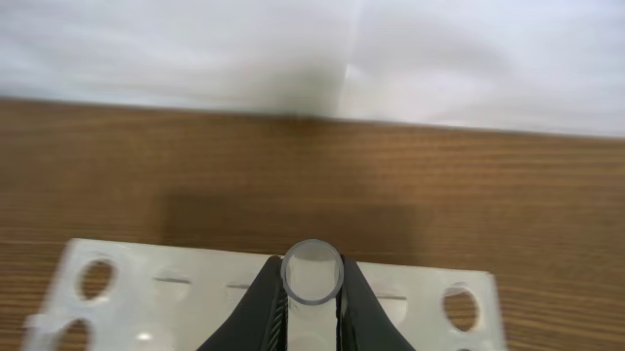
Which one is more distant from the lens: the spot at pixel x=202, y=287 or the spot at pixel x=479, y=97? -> spot at pixel x=479, y=97
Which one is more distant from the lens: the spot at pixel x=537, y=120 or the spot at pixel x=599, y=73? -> spot at pixel x=537, y=120
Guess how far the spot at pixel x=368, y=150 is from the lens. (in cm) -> 27.0
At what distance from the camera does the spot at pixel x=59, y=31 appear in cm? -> 21.7
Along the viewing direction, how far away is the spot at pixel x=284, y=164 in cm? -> 26.0
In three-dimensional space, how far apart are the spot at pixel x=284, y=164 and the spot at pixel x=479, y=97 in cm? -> 16.5
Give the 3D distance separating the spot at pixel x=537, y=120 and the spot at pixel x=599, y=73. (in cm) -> 5.5
